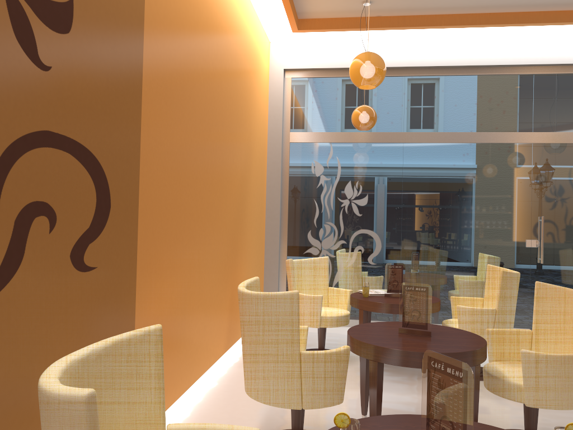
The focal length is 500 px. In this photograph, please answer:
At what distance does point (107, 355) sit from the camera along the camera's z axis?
1.57 meters

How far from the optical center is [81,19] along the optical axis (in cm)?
222

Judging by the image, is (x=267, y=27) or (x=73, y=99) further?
(x=267, y=27)

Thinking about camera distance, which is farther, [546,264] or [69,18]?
[546,264]

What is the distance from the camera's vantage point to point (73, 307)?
2.21 m

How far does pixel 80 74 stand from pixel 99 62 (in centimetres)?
19

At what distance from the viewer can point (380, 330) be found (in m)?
3.33

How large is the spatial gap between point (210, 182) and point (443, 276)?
12.3ft

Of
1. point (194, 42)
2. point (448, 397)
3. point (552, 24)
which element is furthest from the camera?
point (552, 24)

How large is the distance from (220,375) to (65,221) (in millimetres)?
2752

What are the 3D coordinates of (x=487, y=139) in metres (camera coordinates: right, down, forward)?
(2.63, -0.99, 6.51)

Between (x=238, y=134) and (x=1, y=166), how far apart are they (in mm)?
3514

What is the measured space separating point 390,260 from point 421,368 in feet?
12.9

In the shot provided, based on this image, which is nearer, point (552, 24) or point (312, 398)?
point (312, 398)

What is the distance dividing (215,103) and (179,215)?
127 cm

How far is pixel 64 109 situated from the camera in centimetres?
211

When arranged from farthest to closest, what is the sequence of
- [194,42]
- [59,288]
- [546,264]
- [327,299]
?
[546,264] → [327,299] → [194,42] → [59,288]

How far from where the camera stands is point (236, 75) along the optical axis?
5030mm

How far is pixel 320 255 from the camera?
6.79 metres

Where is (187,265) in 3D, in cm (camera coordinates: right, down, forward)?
(-74, 38, 370)

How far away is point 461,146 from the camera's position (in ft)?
21.5

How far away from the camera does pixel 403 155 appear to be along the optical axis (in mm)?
6661

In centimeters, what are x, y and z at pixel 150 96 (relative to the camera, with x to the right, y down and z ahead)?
(-81, -71, 298)
